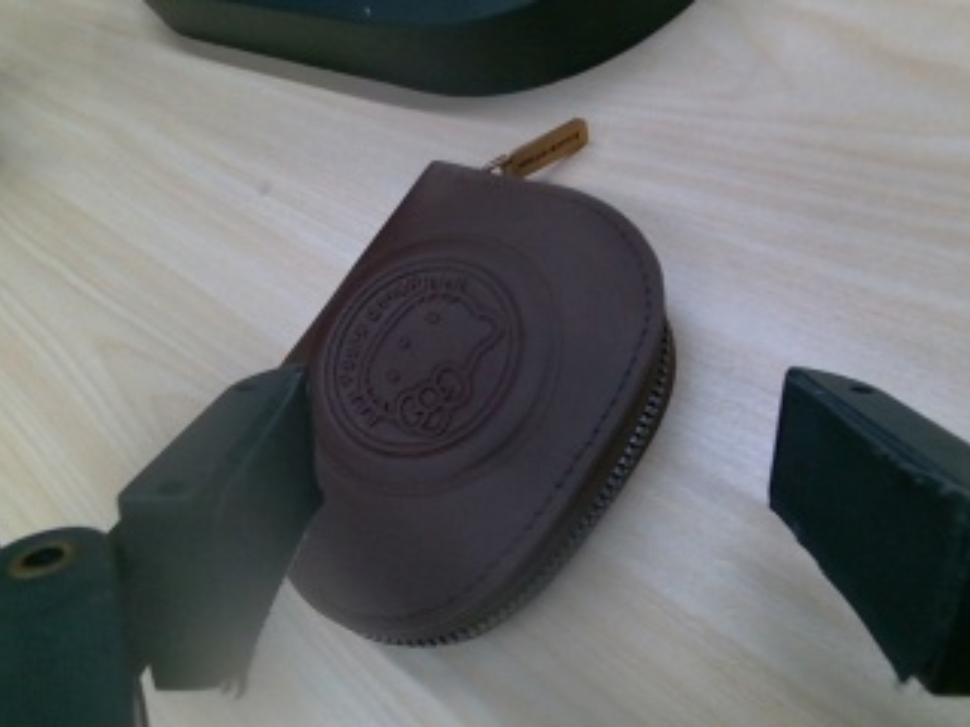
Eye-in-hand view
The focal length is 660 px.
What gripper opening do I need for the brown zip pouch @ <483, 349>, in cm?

10.9 cm

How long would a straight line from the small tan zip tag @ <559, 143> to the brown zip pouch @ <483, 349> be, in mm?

73 mm

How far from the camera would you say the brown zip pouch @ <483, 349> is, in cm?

14.6 cm

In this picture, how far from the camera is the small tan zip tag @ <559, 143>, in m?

0.184 m

